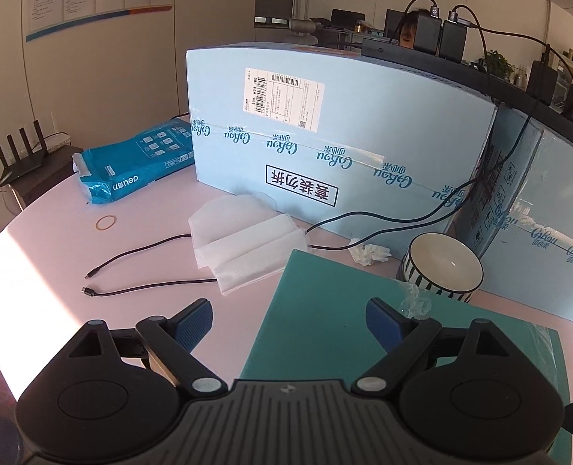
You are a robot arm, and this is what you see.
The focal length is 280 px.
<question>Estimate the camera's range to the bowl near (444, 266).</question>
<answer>Looking through the camera, the bowl near (444, 266) is about 348 millimeters away.</answer>
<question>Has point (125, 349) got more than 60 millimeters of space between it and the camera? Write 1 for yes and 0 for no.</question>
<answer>1</answer>
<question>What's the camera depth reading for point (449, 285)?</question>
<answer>Point (449, 285) lies at roughly 316 millimeters from the camera.</answer>
